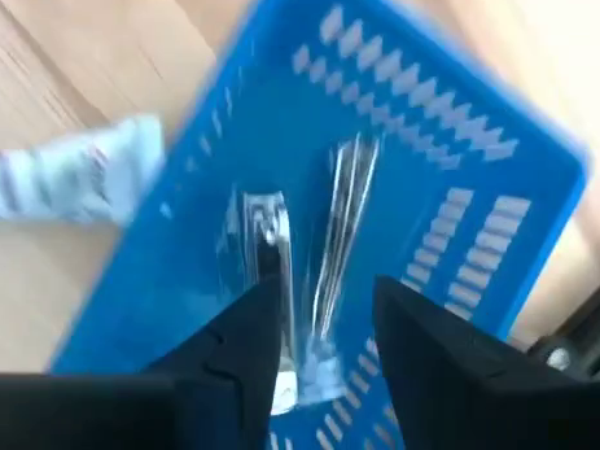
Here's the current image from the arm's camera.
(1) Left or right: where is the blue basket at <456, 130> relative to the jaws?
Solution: Right
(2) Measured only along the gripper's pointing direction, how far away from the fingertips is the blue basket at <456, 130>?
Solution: Approximately 50 millimetres
